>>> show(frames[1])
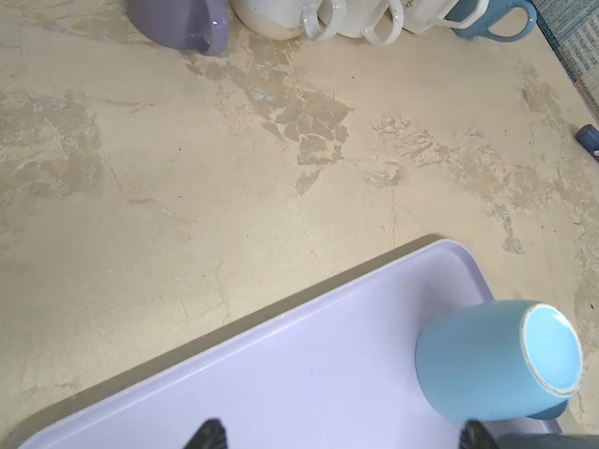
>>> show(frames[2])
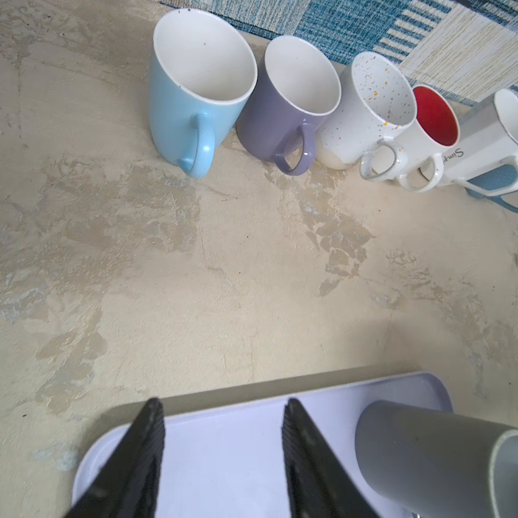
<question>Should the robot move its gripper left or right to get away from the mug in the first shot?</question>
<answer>right</answer>
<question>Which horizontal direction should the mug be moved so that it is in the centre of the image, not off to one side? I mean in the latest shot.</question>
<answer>left</answer>
